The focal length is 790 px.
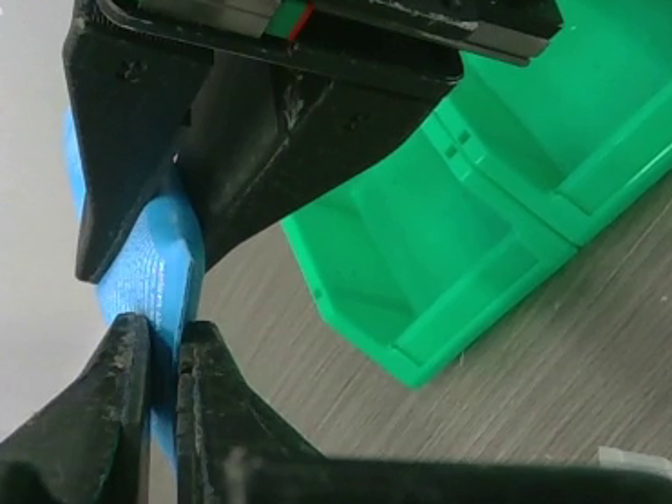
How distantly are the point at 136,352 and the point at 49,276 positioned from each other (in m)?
0.672

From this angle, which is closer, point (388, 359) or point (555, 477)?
point (555, 477)

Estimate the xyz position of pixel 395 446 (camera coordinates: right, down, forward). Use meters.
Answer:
(0.034, 0.119, 0.497)

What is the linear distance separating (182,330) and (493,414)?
351 mm

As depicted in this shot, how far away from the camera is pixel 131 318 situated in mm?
134

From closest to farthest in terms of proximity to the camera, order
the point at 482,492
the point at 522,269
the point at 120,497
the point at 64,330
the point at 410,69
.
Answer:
the point at 482,492
the point at 120,497
the point at 410,69
the point at 522,269
the point at 64,330

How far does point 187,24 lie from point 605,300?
1.165 ft

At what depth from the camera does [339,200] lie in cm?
55.8

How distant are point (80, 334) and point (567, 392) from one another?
53.2cm

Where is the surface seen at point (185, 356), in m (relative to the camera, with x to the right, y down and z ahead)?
(-0.023, 0.016, 0.117)

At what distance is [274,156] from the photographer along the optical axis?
13.8 centimetres

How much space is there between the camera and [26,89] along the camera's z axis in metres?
0.621

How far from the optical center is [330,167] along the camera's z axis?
0.470ft

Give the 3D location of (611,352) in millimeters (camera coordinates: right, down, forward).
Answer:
(130, 49, 417)

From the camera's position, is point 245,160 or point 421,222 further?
point 421,222

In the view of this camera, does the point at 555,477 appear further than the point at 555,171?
No

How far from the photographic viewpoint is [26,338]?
768 millimetres

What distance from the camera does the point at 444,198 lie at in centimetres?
51.2

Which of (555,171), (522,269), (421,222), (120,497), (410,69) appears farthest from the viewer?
(421,222)

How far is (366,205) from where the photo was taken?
1.842ft

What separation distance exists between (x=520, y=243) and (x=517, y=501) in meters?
0.388

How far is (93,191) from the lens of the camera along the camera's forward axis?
0.459 ft

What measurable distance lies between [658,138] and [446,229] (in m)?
0.149
